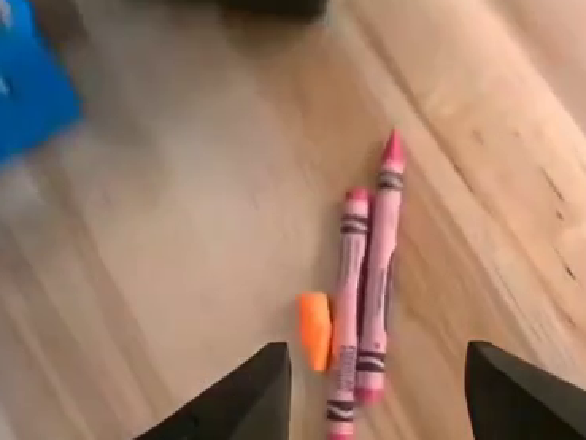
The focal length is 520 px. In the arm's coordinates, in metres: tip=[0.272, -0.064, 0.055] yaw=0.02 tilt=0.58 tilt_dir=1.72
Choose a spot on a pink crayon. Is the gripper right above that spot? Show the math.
Pink crayon: at (370, 364)
Where the gripper would land: (385, 370)
Error right in the image ~ -0.005 m
Error up in the image ~ 0.001 m
Image right, in the arm's axes = (cos(yaw), sin(yaw)) = (cos(0.02), sin(0.02)) = (1.000, 0.020)
Image up, in the arm's axes = (-sin(yaw), cos(yaw)) = (-0.020, 1.000)
Move = error right * image right + error up * image up = -0.005 * (1.000, 0.020) + 0.001 * (-0.020, 1.000) = (-0.005, 0.001) m
Target = tip + move = (0.272, -0.064) + (-0.005, 0.001) = (0.267, -0.063) m
Length of the move = sqrt((-0.005)**2 + 0.001**2) = 0.005 m
Lined up (within 0.02 m)? 0.005 < 0.02, so yes
